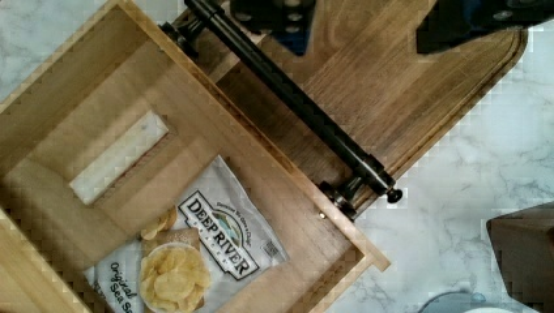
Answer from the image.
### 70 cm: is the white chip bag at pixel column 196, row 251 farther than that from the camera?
no

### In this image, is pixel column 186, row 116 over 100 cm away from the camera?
no

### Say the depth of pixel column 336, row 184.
45.0 cm

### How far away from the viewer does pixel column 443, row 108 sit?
45.1 cm

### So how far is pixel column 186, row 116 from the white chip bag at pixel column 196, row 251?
15.1 cm

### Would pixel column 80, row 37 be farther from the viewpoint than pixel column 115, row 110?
no

